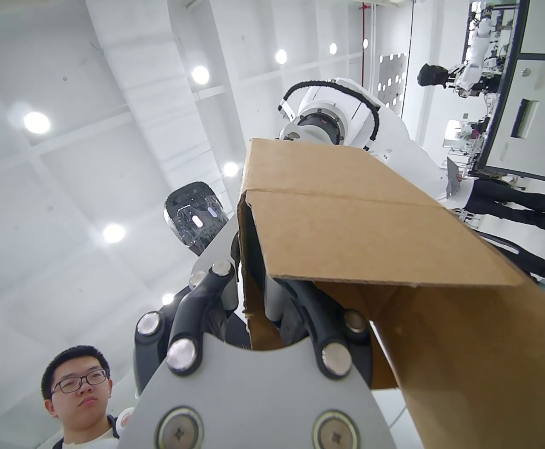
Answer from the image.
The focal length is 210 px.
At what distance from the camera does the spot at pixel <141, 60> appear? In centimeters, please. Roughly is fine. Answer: roughly 269 centimeters
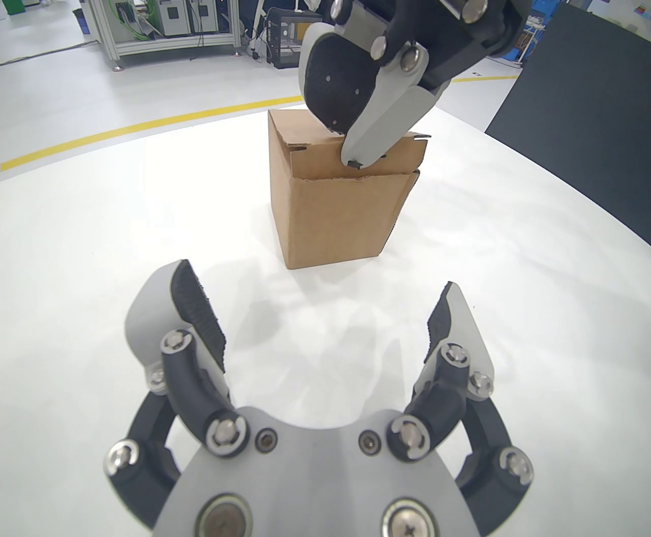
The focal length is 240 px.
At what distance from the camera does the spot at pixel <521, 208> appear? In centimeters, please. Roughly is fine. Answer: roughly 28 centimeters
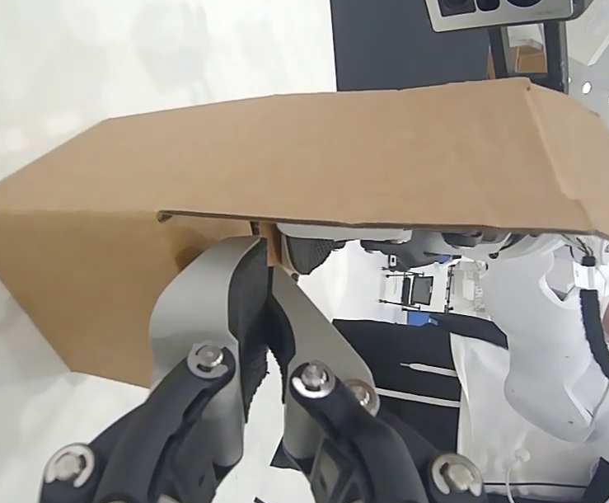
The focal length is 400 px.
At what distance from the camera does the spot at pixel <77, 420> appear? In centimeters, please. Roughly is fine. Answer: roughly 16 centimeters
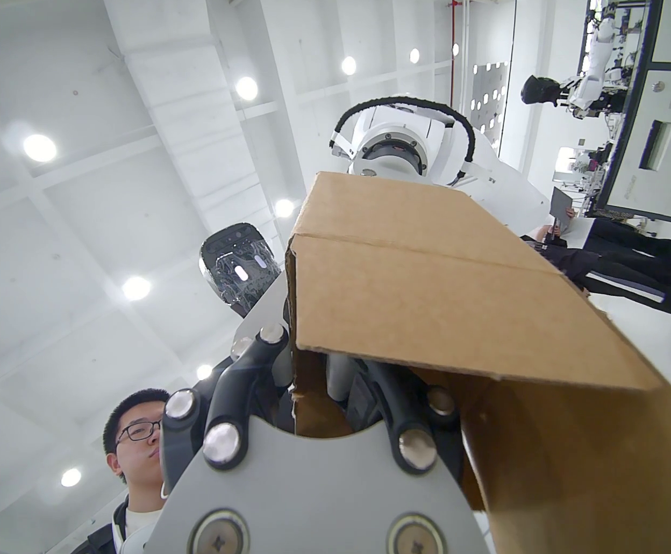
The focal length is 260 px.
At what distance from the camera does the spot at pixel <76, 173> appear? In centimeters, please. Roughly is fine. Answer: roughly 222 centimeters
